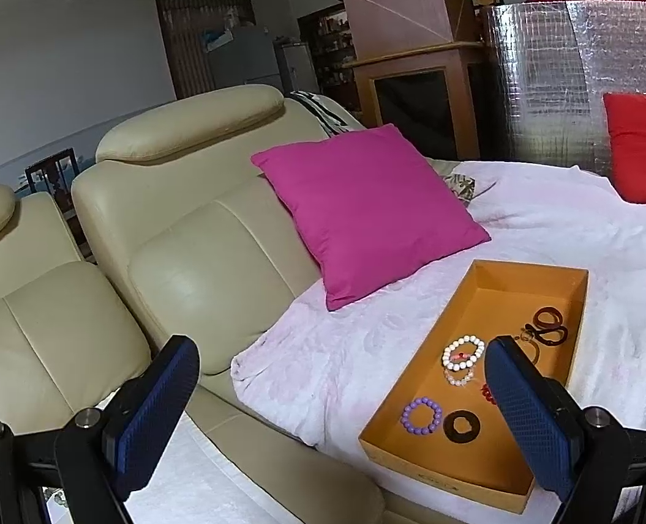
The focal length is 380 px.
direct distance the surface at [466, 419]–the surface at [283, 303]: 16.1 inches
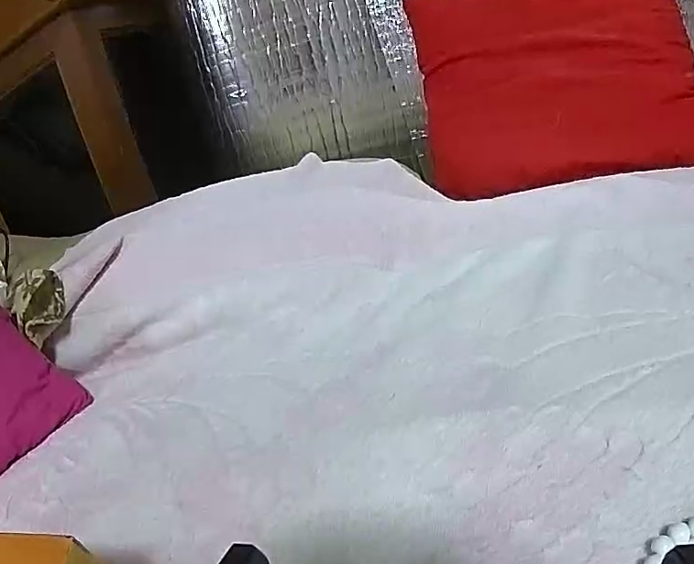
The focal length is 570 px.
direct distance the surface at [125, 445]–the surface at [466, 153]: 21.0 inches
